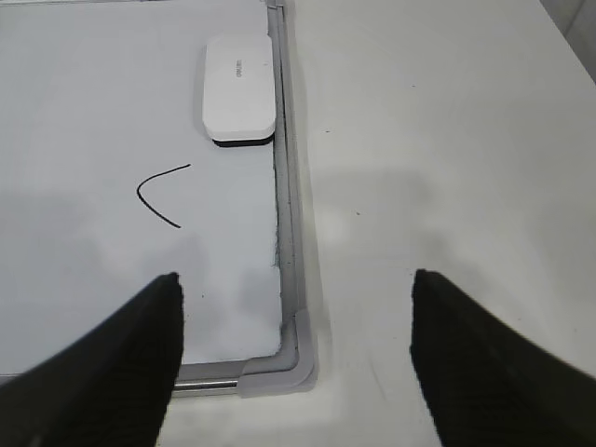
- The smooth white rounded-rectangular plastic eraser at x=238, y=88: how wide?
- 6.1 centimetres
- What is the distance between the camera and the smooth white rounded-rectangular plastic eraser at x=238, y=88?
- 39.6 centimetres
